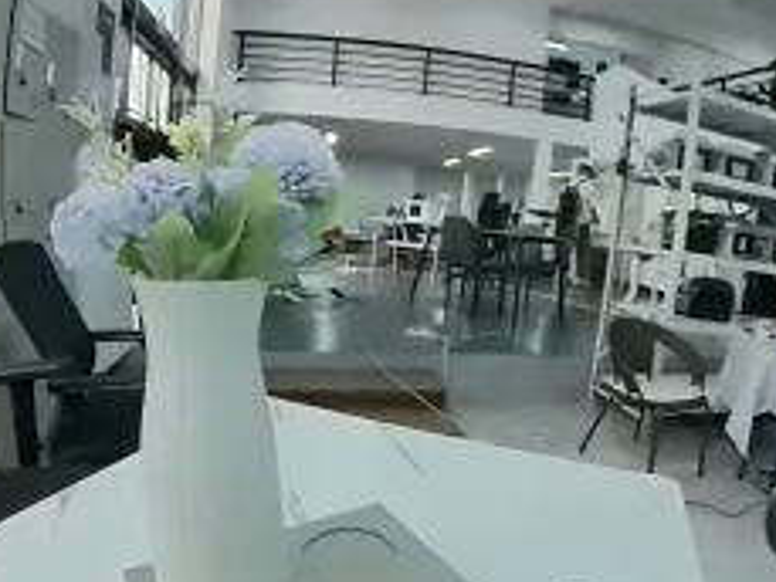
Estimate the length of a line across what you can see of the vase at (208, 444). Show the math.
Real size ~ 8.1 cm
Endpoints: (140, 451), (271, 439)
Size in pixels = sqrt((271 - 140)**2 + (451 - 439)**2) = 132 px
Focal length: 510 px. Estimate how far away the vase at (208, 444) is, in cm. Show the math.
Distance = focal length * real size / size in pixels = 510 * 8.1 / 132 = 31.3 cm
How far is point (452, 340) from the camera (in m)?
3.503
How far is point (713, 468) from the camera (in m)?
2.363
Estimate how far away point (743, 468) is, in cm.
228.6
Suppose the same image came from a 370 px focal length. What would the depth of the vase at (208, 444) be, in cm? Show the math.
Distance = focal length * real size / size in pixels = 370 * 8.1 / 132 = 22.7 cm
